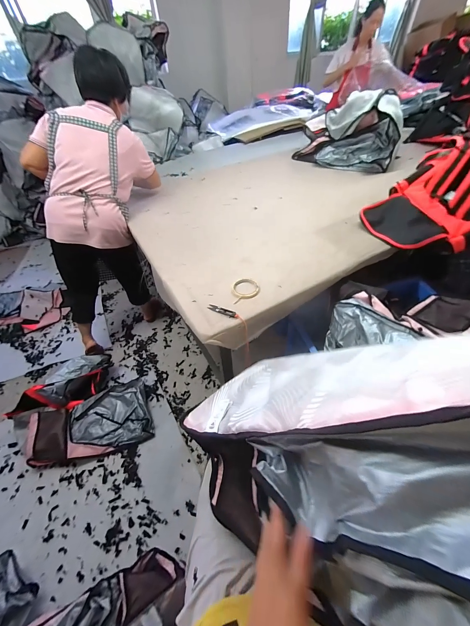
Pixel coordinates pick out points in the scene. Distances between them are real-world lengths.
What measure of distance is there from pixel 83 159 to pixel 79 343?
1120mm

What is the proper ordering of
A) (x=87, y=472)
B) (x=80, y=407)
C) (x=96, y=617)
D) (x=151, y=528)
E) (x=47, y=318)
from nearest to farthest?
1. (x=96, y=617)
2. (x=151, y=528)
3. (x=87, y=472)
4. (x=80, y=407)
5. (x=47, y=318)

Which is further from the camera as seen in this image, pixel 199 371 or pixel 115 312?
pixel 115 312

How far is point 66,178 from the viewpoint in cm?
99.9

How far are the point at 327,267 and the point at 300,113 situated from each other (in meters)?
1.904

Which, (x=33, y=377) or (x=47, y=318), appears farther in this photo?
(x=47, y=318)

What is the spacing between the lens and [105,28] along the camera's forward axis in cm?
155.2

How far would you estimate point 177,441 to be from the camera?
45.21 inches

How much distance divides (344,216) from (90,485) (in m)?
1.632

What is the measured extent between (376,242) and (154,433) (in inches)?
50.94

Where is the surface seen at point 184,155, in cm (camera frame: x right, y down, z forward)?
(-35.3, -110.4, 168.4)

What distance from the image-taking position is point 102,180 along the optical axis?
1021 millimetres

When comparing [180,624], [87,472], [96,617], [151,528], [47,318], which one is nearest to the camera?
[180,624]

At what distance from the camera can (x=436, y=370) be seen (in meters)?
0.219

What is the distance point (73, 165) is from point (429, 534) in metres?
1.385

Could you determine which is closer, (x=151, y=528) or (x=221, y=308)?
(x=221, y=308)

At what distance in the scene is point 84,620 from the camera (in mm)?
676

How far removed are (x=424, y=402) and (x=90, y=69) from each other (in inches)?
58.26

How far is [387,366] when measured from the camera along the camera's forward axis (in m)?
0.273

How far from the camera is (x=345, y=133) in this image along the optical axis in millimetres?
1317

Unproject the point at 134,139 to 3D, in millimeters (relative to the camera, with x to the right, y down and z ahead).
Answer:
(-443, -768, 1064)

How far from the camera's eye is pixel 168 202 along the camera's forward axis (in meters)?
1.266

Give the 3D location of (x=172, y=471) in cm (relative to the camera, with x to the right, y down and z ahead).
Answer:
(-28.1, 71.8, 109.1)
